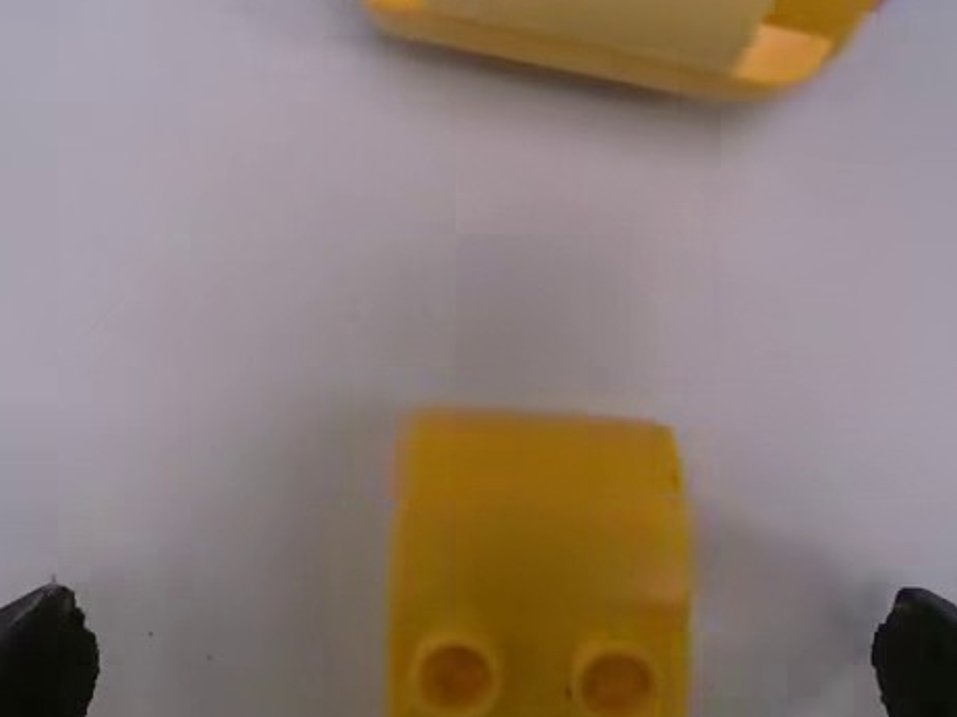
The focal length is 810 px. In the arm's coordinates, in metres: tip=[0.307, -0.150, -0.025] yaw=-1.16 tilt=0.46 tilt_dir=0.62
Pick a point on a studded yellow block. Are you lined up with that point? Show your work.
Studded yellow block: pixel (541, 616)
Spot straight below the gripper: (477, 635)
Offset right in the picture ~ 0.008 m
Offset up in the picture ~ 0.006 m
Picture right, in the arm's axes = (cos(yaw), sin(yaw)) = (cos(-1.16), sin(-1.16)) = (0.399, -0.917)
Picture up, in the arm's axes = (-sin(yaw), cos(yaw)) = (0.917, 0.399)
Move = offset right * picture right + offset up * picture up = 0.008 * (0.399, -0.917) + 0.006 * (0.917, 0.399) = (0.009, -0.005) m
New position = tip + move = (0.307, -0.150) + (0.009, -0.005) = (0.316, -0.155) m
Distance to move = sqrt(0.009**2 + (-0.005)**2) = 0.010 m
Lined up (within 0.02 m)? 0.010 < 0.02, so yes
